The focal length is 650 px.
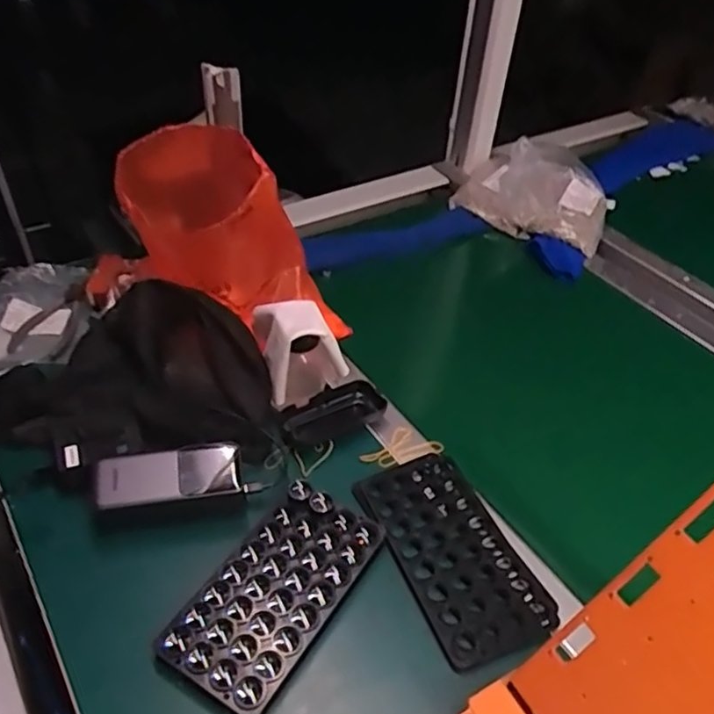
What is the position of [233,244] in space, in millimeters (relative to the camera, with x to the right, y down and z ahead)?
(-140, -126, 742)

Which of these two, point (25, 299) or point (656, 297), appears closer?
point (25, 299)

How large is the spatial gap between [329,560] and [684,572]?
276 millimetres

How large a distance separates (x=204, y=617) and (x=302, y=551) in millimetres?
100

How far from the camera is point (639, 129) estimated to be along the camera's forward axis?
1.28 meters

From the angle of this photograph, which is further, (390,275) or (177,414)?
(390,275)

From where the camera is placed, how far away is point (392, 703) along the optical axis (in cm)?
47.5

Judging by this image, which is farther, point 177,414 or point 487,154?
point 487,154

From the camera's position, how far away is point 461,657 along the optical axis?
501mm

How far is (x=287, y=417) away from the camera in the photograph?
664 mm

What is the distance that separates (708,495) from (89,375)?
0.59 m

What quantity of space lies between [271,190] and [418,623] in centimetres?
43.4

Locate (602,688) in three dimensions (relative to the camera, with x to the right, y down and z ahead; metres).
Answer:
(0.162, 0.219, 0.415)

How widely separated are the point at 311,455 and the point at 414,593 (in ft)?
0.59

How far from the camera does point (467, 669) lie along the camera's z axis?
495 millimetres

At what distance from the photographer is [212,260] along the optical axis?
2.542 feet

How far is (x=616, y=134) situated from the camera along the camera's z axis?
1274mm

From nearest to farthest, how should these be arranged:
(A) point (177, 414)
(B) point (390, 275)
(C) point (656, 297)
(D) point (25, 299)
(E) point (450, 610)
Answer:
(E) point (450, 610), (A) point (177, 414), (D) point (25, 299), (C) point (656, 297), (B) point (390, 275)

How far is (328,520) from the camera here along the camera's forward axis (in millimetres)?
578

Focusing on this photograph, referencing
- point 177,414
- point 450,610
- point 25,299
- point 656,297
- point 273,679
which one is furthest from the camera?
point 656,297

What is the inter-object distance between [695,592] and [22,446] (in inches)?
23.60

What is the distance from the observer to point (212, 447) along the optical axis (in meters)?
0.59

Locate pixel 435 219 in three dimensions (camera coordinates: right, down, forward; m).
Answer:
(0.120, -0.212, 1.027)
